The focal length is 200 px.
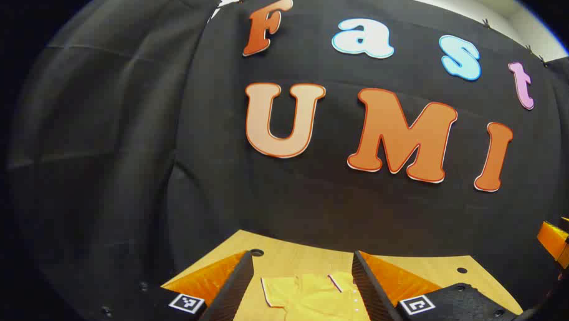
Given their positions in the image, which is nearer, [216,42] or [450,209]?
[450,209]

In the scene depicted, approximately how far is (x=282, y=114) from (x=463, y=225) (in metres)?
0.892

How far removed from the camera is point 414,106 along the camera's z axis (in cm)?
56.4

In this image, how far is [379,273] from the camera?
0.334 feet

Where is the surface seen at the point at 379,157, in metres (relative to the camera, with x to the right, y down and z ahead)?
(0.319, -0.015, 0.616)

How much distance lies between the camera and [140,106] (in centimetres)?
59.8

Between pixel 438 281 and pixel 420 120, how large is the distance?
2.122 feet

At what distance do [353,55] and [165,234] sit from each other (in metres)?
1.131

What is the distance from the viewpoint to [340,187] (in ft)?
2.184

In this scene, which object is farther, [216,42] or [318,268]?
[216,42]

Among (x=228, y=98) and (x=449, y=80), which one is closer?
(x=449, y=80)

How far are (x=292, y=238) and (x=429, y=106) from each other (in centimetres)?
77.1

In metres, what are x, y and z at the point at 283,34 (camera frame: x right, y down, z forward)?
(-0.020, -0.622, 0.709)

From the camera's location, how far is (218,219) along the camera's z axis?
788 millimetres

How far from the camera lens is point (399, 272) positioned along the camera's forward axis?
9.6 cm

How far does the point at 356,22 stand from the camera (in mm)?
616

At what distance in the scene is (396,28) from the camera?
55.8 cm

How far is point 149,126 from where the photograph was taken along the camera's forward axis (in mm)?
646

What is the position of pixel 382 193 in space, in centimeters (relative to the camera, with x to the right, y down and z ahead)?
(33.8, 12.9, 61.7)

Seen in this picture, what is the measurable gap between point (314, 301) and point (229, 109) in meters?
0.823

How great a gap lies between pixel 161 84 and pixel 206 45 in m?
0.330
